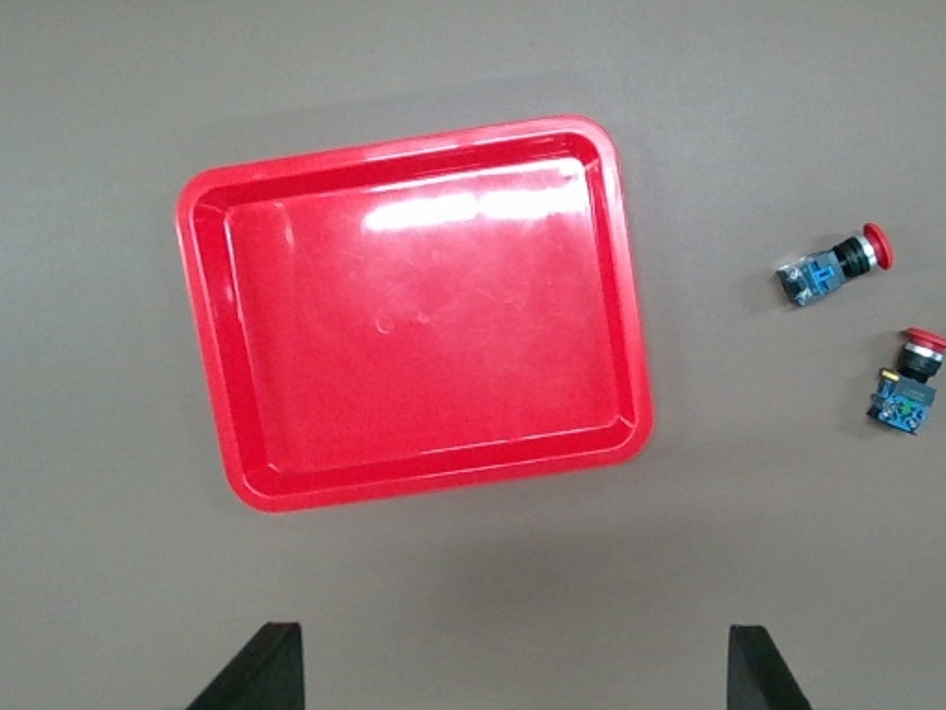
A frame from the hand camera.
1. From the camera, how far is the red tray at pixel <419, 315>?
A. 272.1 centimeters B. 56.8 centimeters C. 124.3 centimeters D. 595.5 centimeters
B
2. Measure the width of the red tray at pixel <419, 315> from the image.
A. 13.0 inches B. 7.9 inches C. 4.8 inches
A
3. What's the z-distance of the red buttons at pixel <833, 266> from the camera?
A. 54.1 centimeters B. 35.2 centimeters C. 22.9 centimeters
A
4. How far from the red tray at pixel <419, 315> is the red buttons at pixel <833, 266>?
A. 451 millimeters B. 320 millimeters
B
